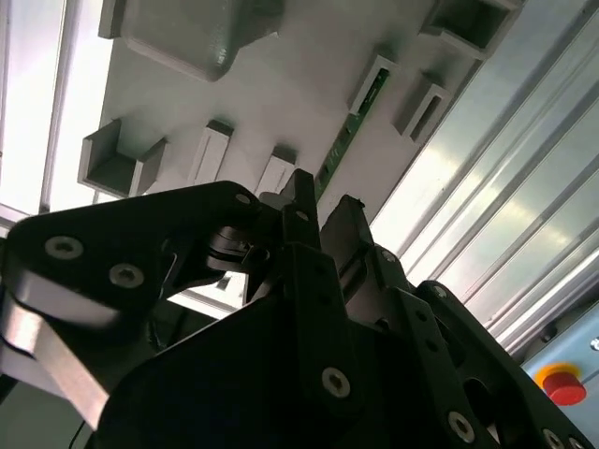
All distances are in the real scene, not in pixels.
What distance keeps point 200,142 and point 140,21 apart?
0.491 feet

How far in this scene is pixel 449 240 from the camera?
0.299 metres

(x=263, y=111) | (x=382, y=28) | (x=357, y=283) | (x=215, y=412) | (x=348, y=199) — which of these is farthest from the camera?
(x=263, y=111)

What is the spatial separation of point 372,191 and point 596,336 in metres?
0.223

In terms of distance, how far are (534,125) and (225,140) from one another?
20.9 cm

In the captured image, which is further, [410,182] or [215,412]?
[410,182]

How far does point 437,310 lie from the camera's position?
114 mm

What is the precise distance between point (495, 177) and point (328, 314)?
24.0cm

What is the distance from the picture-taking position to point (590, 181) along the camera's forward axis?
0.268 m

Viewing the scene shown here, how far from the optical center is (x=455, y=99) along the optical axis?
0.242 m

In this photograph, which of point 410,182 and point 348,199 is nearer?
point 348,199

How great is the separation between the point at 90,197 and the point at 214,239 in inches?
9.34

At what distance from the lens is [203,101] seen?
243 millimetres

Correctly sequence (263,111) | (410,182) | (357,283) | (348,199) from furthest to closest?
(410,182) > (263,111) > (348,199) > (357,283)

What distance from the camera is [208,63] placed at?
10.4 centimetres

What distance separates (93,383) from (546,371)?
375 millimetres

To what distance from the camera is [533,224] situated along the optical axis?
28.8cm

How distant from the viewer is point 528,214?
0.283 meters

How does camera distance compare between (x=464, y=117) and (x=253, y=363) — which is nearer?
(x=253, y=363)

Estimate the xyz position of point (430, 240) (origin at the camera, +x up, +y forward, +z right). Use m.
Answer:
(-0.016, 0.300, 0.108)

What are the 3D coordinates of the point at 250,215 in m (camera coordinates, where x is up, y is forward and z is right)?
(0.002, 0.112, -0.014)

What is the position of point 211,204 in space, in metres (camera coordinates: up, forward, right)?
(0.005, 0.104, -0.024)

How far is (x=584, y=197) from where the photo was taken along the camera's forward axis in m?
0.274
